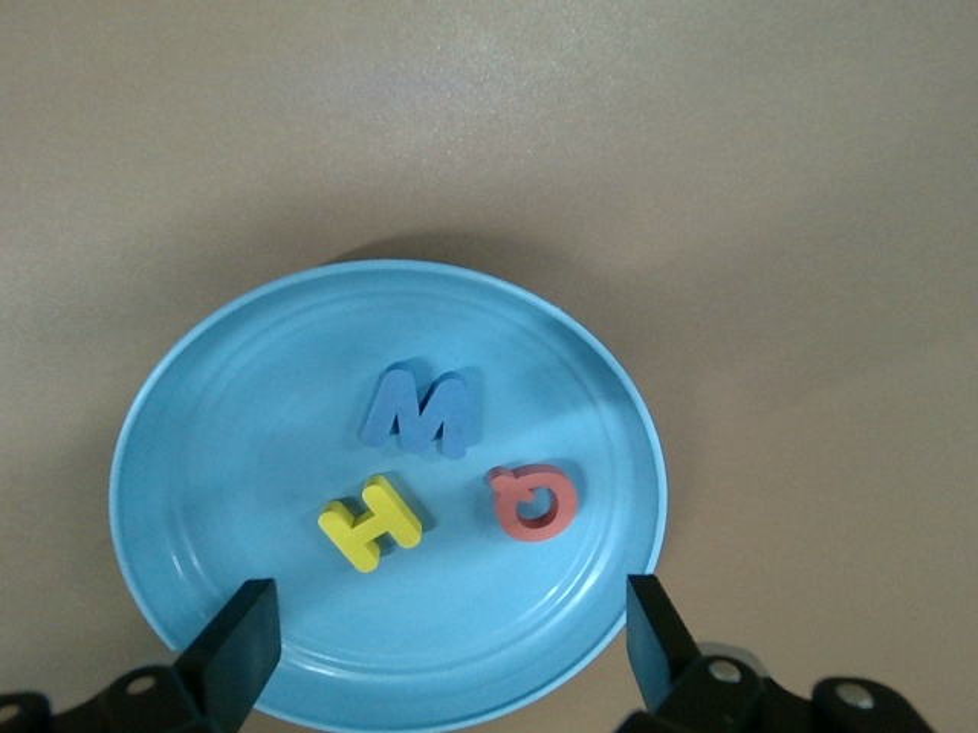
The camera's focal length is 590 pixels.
How far does the blue plate @ (469, 622) sit from the gripper fingertips?
a. 4in
b. 6in
c. 9in
a.

